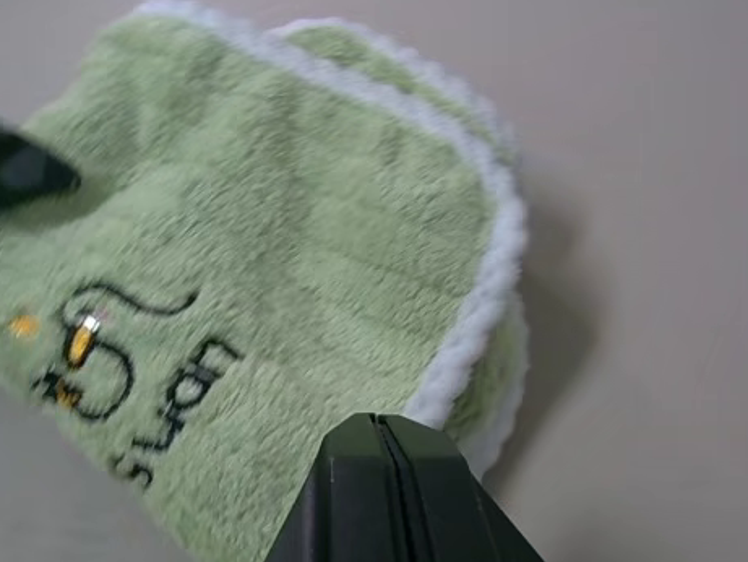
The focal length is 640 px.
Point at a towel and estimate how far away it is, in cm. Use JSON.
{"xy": [279, 257], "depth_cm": 16.2}
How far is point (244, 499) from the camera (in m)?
0.131
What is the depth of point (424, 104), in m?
0.173
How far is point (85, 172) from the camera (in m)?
0.178
